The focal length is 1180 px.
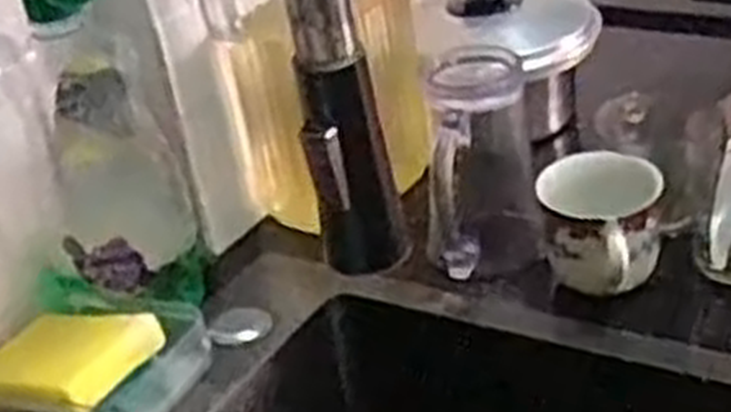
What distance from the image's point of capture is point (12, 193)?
0.713 metres

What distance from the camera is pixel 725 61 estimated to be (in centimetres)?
99.8

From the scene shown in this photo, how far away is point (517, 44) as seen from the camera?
85.1 centimetres

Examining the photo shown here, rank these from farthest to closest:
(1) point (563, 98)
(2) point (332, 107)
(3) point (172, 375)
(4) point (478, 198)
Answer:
1. (1) point (563, 98)
2. (4) point (478, 198)
3. (3) point (172, 375)
4. (2) point (332, 107)

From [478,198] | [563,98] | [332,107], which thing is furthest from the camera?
[563,98]

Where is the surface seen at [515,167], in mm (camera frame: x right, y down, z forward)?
(97, -25, 756)

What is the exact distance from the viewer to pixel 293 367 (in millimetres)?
742

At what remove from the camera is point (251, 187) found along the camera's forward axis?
0.820 m

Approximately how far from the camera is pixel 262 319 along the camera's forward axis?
2.431 ft

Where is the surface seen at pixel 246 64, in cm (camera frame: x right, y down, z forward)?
(-7.7, -9.2, 76.8)

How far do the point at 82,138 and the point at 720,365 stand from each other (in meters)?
0.395

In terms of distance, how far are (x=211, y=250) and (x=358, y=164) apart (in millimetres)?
377

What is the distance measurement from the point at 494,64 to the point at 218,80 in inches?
7.32

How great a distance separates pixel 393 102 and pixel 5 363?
0.977 feet

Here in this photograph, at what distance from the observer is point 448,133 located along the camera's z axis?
0.690 m

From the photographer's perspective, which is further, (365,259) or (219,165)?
(219,165)

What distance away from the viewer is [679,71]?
39.90 inches

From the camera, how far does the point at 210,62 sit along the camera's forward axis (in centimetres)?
76.9

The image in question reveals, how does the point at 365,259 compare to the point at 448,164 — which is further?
the point at 448,164

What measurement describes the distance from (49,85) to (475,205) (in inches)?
10.59

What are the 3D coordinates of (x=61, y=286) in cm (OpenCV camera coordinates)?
(-18.3, 4.8, 73.2)

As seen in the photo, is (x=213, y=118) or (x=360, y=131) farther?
(x=213, y=118)

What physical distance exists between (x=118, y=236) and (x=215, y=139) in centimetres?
10.1
